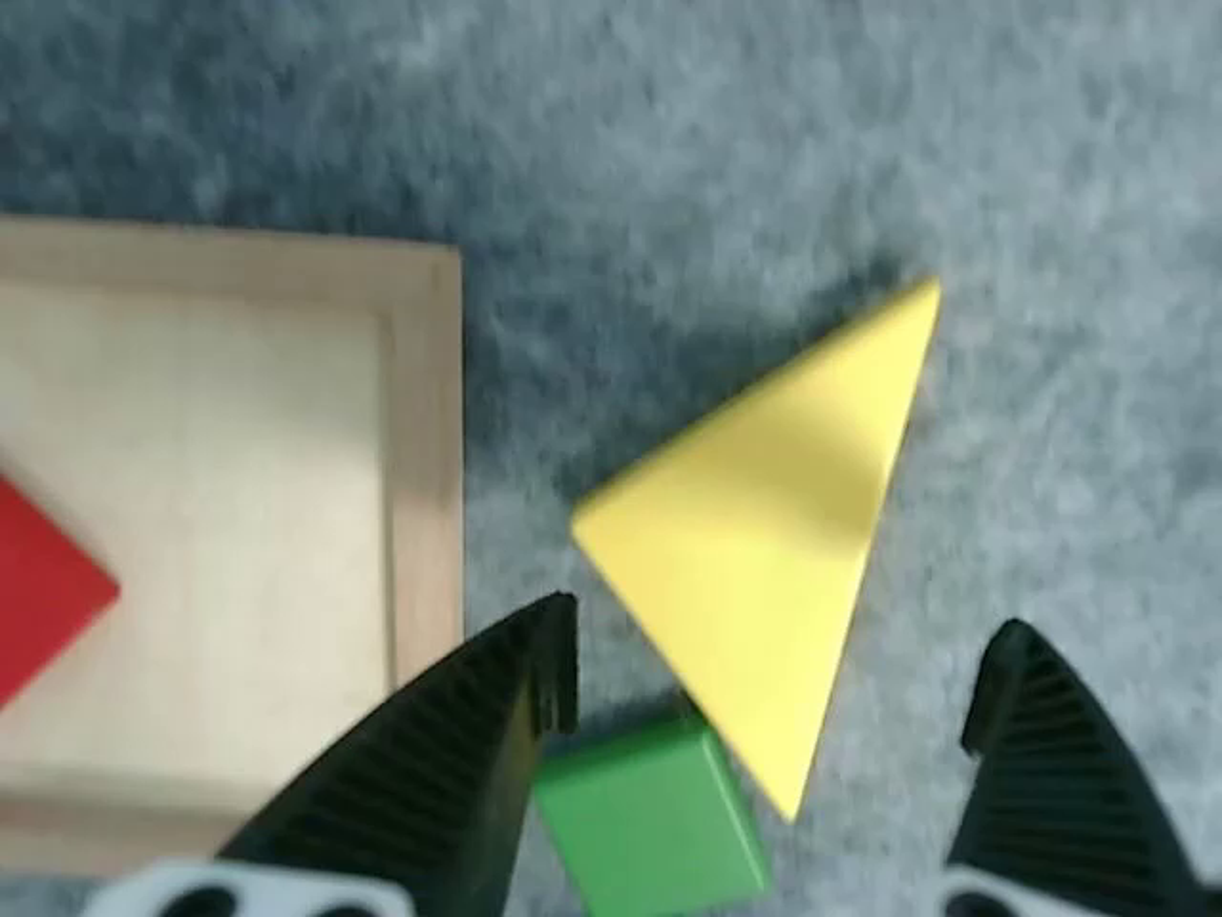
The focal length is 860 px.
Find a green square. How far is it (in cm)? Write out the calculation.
Location: (653, 812)
Edge pixels: (564, 858), (741, 797)
Size in pixels = sqrt((741 - 564)^2 + (858 - 797)^2) = 187 px
Real size ≈ 3.4 cm
Depth = focal length * real size / size in pixels = 860 * 3.4 / 187 = 15.6 cm
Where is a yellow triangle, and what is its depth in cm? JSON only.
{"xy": [764, 505], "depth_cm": 13.6}
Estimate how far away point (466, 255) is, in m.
0.14
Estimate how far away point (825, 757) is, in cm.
16.0
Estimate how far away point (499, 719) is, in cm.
9.7
